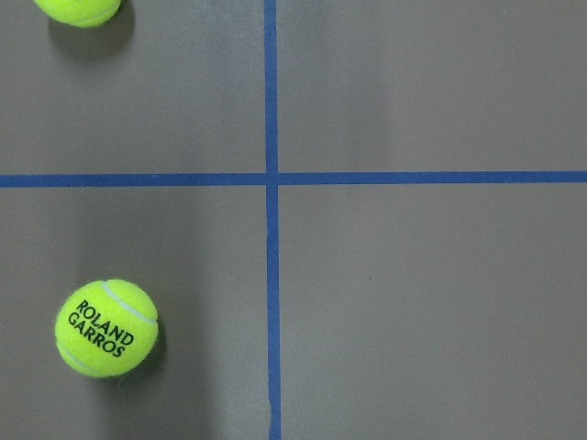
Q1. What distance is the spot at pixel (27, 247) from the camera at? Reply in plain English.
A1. Around 342 mm.

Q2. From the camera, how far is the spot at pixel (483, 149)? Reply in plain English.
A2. Its depth is about 366 mm.

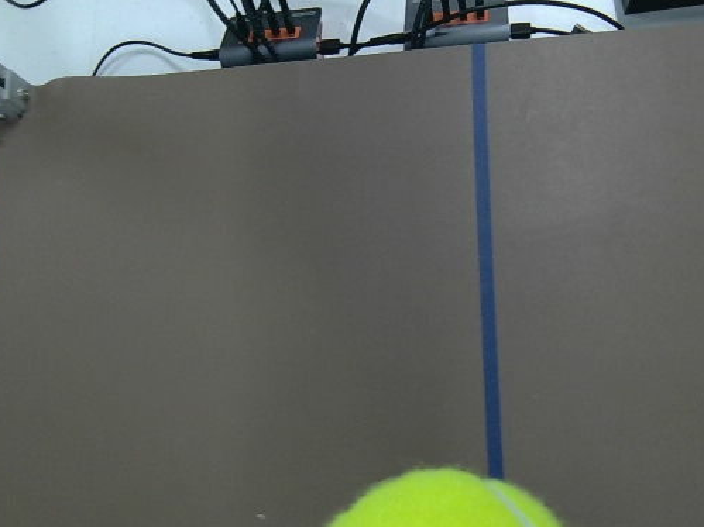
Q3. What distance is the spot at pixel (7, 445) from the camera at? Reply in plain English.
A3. Around 497 mm.

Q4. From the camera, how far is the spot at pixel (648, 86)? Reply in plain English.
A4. Its depth is about 460 mm.

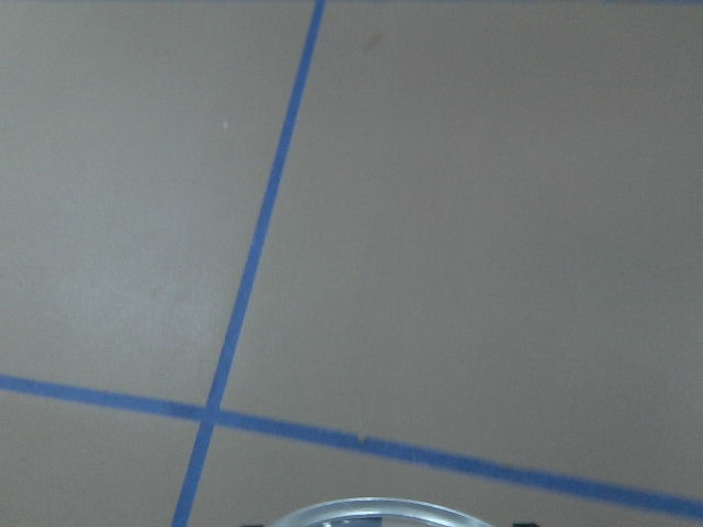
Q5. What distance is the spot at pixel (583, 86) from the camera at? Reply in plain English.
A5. Around 403 mm.

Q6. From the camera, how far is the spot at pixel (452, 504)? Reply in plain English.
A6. Its depth is about 297 mm.

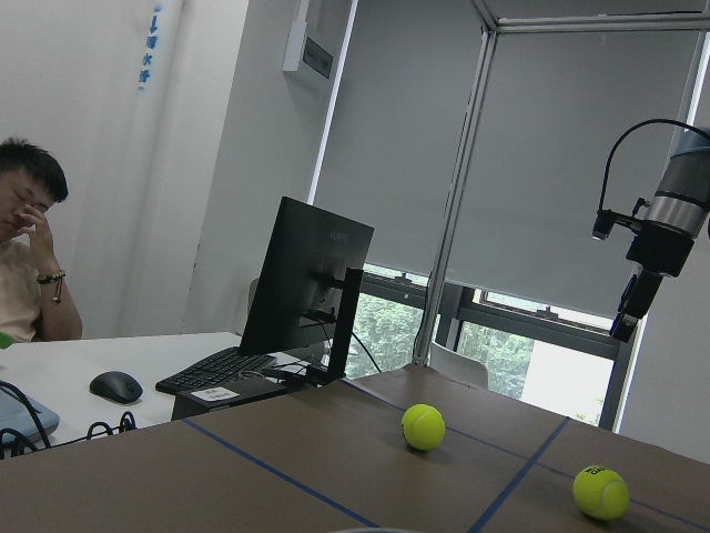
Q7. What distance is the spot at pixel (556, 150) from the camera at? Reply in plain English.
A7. Around 2324 mm.

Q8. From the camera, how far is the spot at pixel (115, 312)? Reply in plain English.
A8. Its depth is about 2288 mm.

